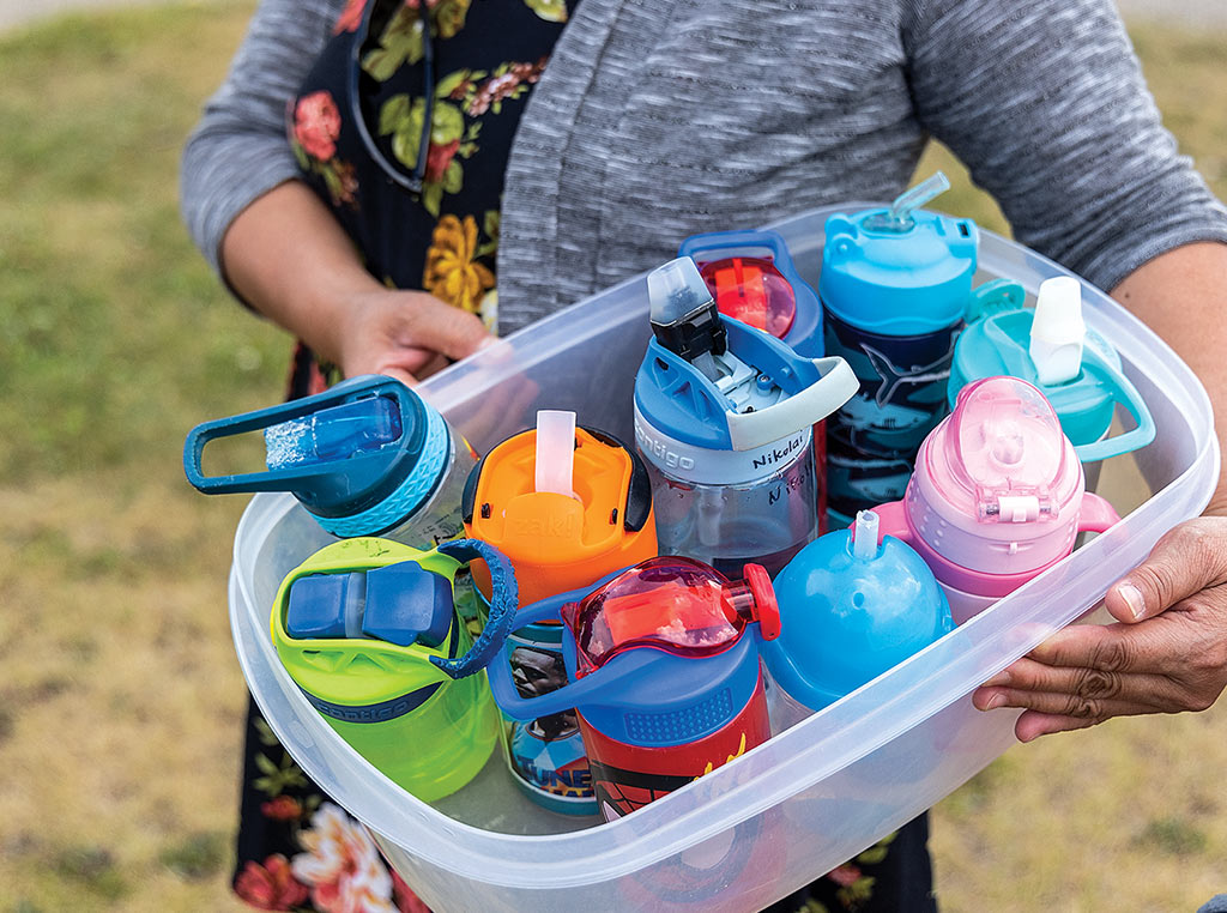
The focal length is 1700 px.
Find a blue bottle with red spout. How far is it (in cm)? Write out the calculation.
Location: (657, 675)
Edge pixels: (582, 737), (769, 579)
Apparent size = √((769 − 582)² + (737 − 579)²) = 245 px
True size ≈ 9.5 cm
Depth = focal length × true size / apparent size = 1700 × 9.5 / 245 = 65.9 cm
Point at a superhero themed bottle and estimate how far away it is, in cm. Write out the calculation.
Location: (556, 551)
Edge pixels: (545, 805), (563, 415)
Apparent size = √((563 − 545)² + (805 − 415)²) = 390 px
True size ≈ 16.4 cm
Depth = focal length × true size / apparent size = 1700 × 16.4 / 390 = 71.5 cm
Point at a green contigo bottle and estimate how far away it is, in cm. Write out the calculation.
Location: (397, 655)
Edge pixels: (336, 543), (467, 780)
Apparent size = √((467 − 336)² + (780 − 543)²) = 271 px
True size ≈ 10.9 cm
Depth = focal length × true size / apparent size = 1700 × 10.9 / 271 = 68.4 cm
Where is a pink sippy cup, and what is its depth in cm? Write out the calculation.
Location: (995, 495)
Edge pixels: (954, 617), (1034, 390)
Apparent size = √((1034 − 954)² + (617 − 390)²) = 241 px
True size ≈ 9.9 cm
Depth = focal length × true size / apparent size = 1700 × 9.9 / 241 = 69.8 cm
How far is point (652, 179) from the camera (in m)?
0.83
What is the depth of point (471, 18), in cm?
87.1
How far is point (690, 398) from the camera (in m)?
0.71
